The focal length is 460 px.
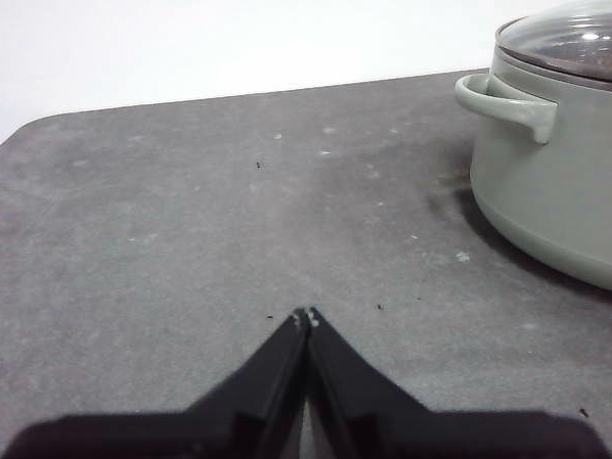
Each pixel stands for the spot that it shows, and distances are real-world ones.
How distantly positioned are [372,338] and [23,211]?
0.38 meters

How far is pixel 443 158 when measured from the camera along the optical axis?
19.44 inches

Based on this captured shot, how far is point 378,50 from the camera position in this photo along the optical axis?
757 millimetres

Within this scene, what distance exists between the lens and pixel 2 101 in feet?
2.37

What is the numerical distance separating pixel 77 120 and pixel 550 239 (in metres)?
0.67

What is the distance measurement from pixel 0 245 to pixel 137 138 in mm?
253

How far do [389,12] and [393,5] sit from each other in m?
0.01

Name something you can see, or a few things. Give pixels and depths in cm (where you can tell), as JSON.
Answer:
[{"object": "glass lid", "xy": [574, 41]}, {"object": "pot", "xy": [563, 187], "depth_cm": 27.3}]

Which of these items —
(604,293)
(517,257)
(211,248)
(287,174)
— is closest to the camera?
(604,293)

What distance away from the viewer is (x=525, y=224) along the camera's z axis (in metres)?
0.30

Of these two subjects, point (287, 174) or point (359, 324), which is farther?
point (287, 174)

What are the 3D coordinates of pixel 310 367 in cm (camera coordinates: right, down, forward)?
(0.1, 3.2, 10.7)

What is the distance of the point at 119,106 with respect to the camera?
751 mm

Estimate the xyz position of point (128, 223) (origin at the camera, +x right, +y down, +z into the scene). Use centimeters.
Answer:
(-16.3, -0.6, 42.8)

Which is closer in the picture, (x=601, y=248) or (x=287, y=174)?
(x=601, y=248)

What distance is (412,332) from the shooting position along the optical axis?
28.8 cm

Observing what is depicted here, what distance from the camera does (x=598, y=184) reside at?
257 millimetres

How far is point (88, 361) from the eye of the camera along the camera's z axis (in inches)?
11.31
